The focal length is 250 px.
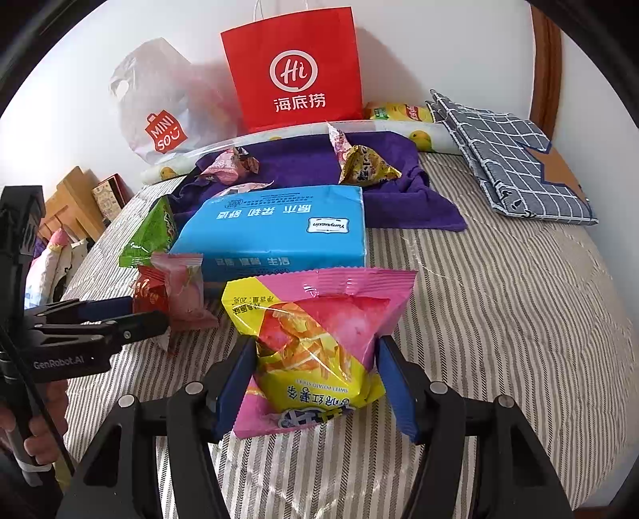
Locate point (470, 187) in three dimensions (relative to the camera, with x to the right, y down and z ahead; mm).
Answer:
(221, -129, 285)

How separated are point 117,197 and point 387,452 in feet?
3.221

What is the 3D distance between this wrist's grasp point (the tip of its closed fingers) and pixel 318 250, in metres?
0.058

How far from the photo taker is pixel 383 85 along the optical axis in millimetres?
391

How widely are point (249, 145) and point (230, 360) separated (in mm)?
399

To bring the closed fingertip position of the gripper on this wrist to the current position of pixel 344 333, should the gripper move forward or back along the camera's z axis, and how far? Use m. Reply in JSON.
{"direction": "back", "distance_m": 0.020}

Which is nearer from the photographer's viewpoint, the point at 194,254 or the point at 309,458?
the point at 309,458

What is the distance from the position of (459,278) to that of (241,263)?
182 millimetres

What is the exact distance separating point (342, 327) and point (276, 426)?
0.061m

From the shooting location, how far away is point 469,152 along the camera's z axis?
28.1cm

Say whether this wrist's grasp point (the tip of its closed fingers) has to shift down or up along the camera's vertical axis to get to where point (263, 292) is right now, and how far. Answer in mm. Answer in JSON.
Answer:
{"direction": "up", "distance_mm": 29}

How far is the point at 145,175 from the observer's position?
0.420 meters

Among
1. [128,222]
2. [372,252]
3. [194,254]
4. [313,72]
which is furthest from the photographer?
[128,222]

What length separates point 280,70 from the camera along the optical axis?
12.22 inches

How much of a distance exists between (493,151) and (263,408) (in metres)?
0.418

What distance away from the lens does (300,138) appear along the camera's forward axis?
0.362 m

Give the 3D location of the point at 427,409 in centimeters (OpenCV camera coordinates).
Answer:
(3.6, 4.3, 6.6)

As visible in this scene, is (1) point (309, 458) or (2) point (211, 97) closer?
(1) point (309, 458)

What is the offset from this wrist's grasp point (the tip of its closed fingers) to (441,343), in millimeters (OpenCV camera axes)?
(90, 11, 28)

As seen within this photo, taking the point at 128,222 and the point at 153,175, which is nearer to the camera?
the point at 128,222

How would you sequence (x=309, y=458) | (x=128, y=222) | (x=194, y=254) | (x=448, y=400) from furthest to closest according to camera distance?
(x=128, y=222)
(x=194, y=254)
(x=309, y=458)
(x=448, y=400)

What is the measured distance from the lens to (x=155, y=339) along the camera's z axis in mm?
165

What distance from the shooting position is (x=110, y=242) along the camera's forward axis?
33.0cm

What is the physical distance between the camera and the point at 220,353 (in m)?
0.175

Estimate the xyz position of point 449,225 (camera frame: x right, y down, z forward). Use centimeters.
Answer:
(14.0, -5.4, 22.7)

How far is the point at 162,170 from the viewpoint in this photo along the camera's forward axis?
41.2 cm

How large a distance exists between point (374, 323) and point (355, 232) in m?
0.069
